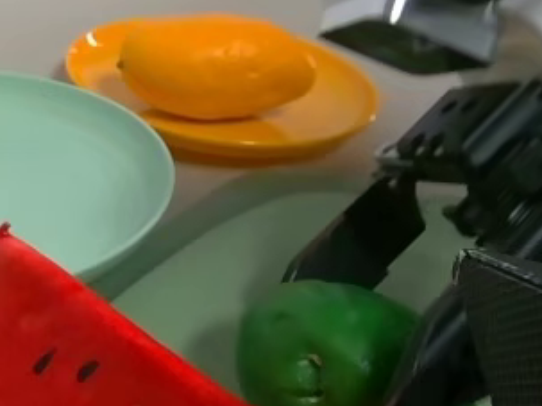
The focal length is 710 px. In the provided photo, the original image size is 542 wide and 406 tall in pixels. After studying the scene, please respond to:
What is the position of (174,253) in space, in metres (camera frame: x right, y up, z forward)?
(-0.041, -0.021, 0.294)

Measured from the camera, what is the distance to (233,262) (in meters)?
0.295

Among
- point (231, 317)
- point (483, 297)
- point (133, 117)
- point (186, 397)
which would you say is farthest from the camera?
point (133, 117)

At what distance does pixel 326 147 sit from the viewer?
39.4 cm

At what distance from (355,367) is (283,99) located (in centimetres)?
23.4

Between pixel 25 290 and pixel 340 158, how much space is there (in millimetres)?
262

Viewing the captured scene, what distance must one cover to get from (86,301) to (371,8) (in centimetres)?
11.1

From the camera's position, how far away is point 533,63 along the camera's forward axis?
8.58 inches

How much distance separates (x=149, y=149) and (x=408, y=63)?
0.488ft

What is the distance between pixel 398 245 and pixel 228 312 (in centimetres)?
6.6

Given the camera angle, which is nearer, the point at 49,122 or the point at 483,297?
the point at 483,297

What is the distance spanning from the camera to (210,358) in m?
0.244

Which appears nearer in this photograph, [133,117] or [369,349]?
[369,349]

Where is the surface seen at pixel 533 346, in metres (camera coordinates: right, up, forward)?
(0.031, -0.017, 0.089)

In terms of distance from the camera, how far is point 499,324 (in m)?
0.097

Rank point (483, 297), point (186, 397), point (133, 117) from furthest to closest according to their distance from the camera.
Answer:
point (133, 117), point (186, 397), point (483, 297)

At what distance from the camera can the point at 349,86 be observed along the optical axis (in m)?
0.462

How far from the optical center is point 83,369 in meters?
0.153

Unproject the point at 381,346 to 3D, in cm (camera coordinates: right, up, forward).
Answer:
(3.0, -4.0, 20.2)

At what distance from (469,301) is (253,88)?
297 millimetres

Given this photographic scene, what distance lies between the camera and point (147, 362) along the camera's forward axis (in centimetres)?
14.6

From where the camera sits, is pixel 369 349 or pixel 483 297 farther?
pixel 369 349

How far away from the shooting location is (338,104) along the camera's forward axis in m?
0.446
